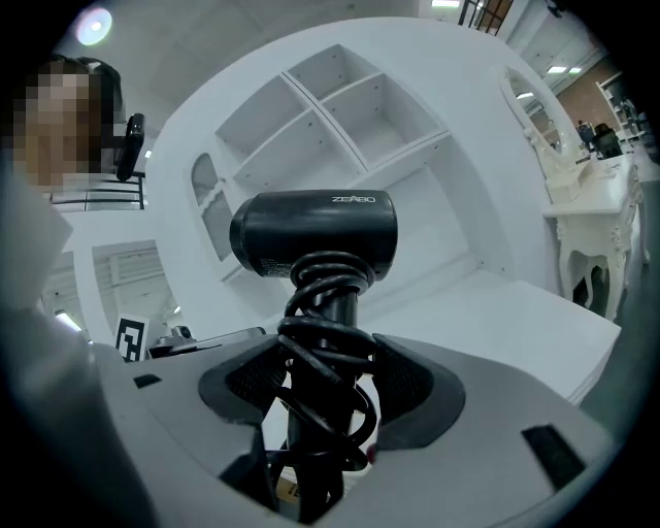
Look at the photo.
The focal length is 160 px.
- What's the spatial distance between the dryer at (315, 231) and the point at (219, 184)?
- Estimated: 655mm.
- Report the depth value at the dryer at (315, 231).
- Around 104mm.
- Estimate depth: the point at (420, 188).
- The point at (420, 188) sits about 567mm away.
